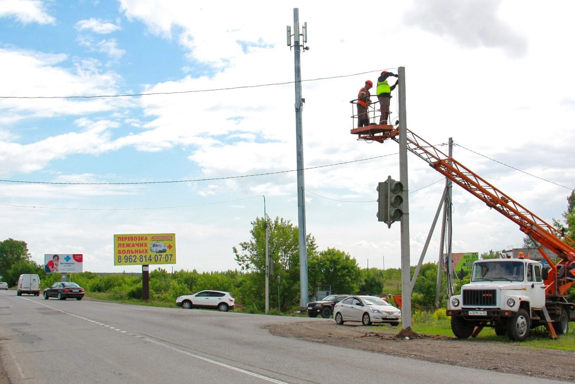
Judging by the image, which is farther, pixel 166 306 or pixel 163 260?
pixel 163 260

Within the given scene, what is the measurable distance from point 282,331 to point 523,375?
10868 millimetres

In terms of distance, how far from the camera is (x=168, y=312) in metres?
35.4

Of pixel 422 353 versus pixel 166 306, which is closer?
pixel 422 353

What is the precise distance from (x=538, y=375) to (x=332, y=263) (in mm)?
56221

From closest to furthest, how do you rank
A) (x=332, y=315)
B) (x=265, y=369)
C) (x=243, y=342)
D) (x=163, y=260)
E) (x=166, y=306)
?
(x=265, y=369), (x=243, y=342), (x=332, y=315), (x=166, y=306), (x=163, y=260)

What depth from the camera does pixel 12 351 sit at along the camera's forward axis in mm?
15065

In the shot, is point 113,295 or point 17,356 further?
point 113,295

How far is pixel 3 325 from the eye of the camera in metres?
24.1

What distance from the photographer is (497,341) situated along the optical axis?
17795 millimetres

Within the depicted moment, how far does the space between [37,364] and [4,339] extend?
695cm

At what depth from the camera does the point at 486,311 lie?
56.7ft

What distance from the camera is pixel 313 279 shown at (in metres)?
66.1

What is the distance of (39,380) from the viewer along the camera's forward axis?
10507mm

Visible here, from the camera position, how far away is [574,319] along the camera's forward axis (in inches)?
788

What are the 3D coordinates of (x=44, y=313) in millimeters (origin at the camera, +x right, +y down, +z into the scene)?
(-12726, 6368, 31947)

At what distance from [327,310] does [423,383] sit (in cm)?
2731

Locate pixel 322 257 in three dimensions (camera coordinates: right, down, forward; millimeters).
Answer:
(3880, 7210, 66828)

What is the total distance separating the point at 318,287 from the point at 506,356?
163 ft

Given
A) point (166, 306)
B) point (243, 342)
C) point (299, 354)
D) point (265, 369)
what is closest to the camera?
point (265, 369)

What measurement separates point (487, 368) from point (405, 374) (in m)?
1.89

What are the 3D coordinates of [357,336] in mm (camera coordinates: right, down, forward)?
(2096, 4343, 18175)

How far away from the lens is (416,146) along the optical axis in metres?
24.7
